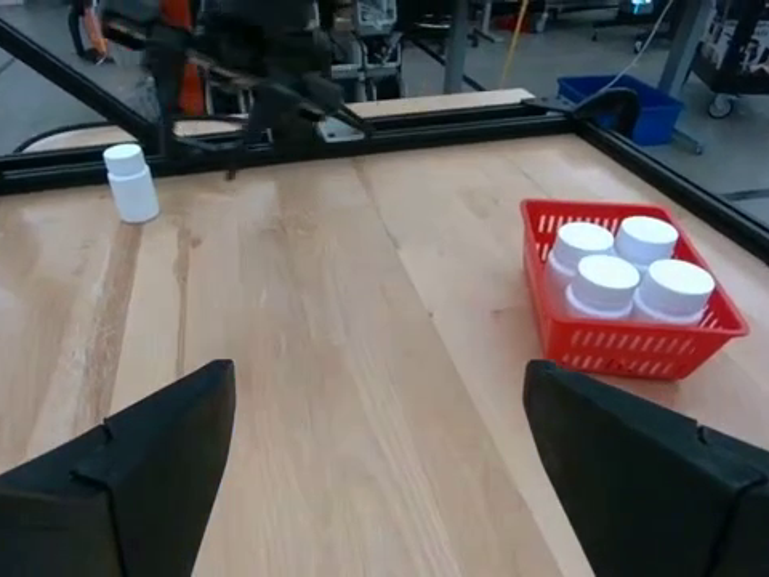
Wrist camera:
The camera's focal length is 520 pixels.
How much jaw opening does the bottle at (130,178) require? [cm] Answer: about 4 cm
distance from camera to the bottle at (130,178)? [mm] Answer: about 499 mm
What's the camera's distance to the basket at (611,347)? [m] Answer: about 0.33 m
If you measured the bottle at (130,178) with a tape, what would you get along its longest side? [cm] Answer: about 8 cm
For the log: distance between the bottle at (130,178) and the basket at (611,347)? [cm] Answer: about 43 cm
